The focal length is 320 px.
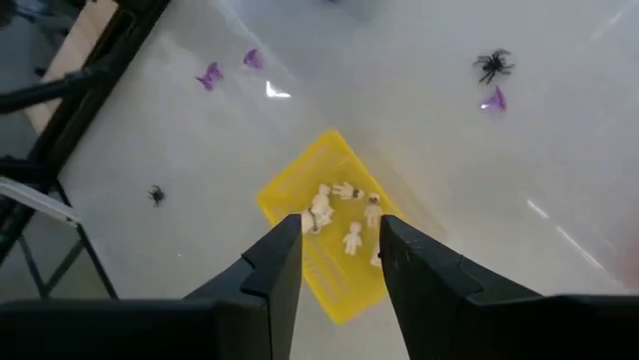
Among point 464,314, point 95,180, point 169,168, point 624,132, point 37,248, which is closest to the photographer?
point 464,314

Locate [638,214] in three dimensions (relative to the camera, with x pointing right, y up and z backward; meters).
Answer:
(0.255, -0.029, -0.256)

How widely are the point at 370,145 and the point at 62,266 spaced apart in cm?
60.2

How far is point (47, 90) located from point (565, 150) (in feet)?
2.11

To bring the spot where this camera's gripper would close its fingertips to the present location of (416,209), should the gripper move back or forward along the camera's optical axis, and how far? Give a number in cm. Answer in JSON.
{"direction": "forward", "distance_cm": 21.8}

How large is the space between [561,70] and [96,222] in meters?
0.66

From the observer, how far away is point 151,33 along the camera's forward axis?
1.678 ft

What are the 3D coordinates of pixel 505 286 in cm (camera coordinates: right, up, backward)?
(3.7, -2.1, -6.3)

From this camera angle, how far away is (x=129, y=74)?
1.736 feet

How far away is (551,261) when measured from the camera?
277 millimetres

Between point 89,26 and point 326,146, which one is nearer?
point 326,146

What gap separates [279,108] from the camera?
1.319ft

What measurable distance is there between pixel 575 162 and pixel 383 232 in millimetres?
266

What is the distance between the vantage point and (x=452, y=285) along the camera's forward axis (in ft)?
0.21

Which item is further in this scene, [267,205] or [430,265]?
[267,205]

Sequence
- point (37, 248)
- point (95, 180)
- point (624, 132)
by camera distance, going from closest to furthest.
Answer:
point (624, 132), point (95, 180), point (37, 248)

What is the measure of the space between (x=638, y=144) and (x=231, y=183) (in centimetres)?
40.9

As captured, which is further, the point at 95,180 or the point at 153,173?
the point at 95,180

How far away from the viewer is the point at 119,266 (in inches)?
20.00

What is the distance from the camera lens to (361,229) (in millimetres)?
342

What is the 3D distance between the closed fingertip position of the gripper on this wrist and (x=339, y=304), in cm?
22.8

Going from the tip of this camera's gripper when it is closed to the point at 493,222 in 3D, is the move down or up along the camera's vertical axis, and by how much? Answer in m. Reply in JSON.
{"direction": "down", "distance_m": 0.022}

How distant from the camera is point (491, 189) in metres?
0.30

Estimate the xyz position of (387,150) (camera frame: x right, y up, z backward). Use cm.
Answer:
(7.3, 3.0, -34.3)

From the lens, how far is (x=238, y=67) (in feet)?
1.42

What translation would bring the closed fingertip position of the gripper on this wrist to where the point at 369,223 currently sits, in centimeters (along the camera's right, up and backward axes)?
(4.2, -2.7, -22.4)

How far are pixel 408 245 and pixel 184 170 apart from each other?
1.433 ft
